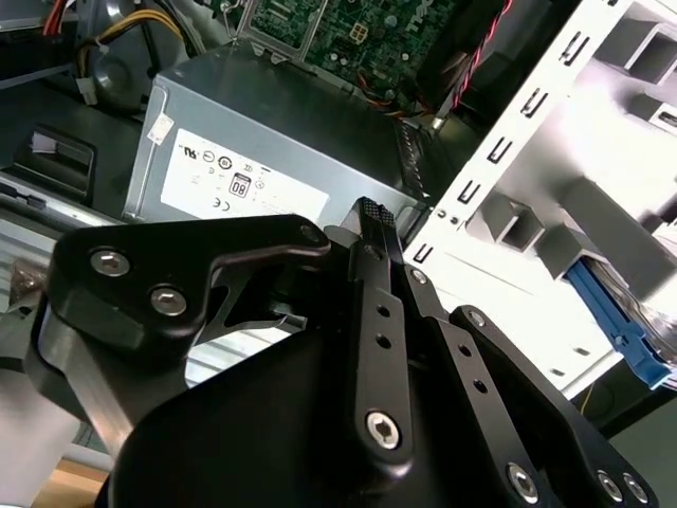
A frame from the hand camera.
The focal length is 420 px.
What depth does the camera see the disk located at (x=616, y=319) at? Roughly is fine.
30 centimetres, roughly.
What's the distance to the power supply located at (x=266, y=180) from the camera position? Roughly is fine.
Somewhere near 21 centimetres.
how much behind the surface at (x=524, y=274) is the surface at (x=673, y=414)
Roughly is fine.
It's 120 centimetres farther away.
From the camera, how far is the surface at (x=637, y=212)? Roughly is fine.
Close to 37 centimetres.
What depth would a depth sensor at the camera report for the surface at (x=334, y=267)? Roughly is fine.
11 centimetres from the camera.
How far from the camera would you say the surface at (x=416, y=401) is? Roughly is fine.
Its depth is about 8 centimetres.
